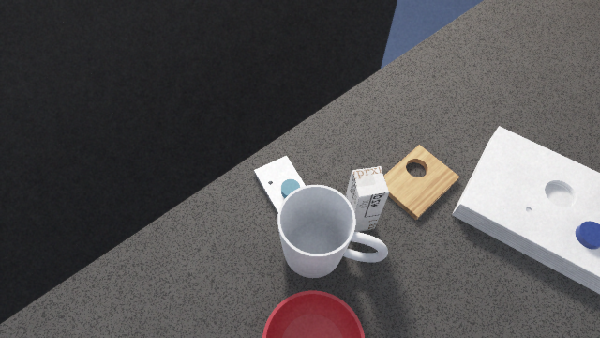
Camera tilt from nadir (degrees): 31
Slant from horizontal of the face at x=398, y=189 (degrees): 0
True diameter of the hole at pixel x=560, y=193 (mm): 36
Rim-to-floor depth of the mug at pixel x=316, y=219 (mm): 81
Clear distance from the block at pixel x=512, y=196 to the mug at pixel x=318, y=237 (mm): 115
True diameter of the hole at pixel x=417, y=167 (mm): 28
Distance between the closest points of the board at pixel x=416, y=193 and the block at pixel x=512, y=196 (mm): 13
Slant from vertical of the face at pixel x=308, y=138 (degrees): 90
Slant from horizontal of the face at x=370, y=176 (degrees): 0
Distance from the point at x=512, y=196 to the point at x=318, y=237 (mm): 230
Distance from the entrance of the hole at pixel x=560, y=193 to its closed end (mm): 9
